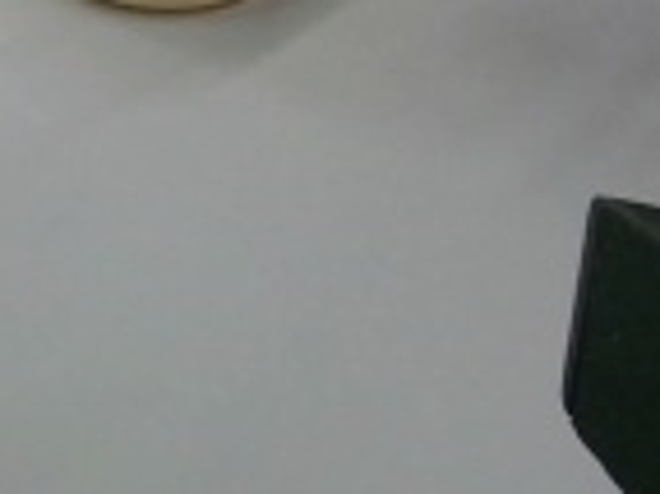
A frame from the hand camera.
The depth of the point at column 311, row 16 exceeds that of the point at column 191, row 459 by 161 mm.
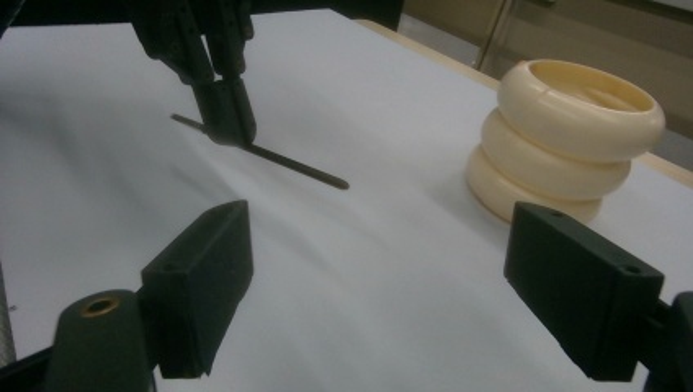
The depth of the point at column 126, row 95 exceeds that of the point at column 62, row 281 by 147 mm.
